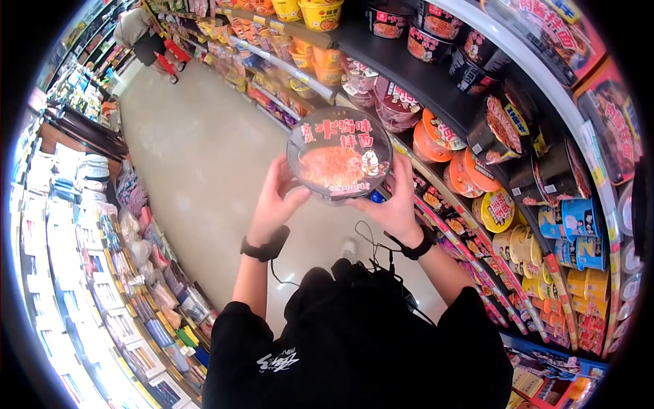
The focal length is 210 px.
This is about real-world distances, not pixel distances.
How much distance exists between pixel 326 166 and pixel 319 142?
39mm

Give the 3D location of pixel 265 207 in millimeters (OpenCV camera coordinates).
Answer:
(-100, -2, 315)

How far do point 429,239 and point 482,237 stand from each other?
0.513 metres

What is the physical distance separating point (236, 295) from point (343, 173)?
29.0 cm

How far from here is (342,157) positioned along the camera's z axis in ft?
0.913

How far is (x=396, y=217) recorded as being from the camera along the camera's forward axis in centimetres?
30.2

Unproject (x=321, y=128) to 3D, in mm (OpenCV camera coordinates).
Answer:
(-12, -116, 290)

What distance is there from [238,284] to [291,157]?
243 millimetres

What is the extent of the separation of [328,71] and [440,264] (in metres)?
0.659

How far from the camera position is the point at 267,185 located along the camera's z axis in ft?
1.034

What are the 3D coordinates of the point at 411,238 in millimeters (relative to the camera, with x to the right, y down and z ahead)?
(129, 47, 313)

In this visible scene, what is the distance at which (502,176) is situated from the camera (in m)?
0.386

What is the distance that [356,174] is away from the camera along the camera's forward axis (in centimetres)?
27.1

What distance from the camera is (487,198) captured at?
1.707 ft

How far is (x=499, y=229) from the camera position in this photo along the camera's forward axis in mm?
511

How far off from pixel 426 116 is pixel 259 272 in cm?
51.9

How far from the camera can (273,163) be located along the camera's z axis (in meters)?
0.316

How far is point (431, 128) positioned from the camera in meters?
0.458
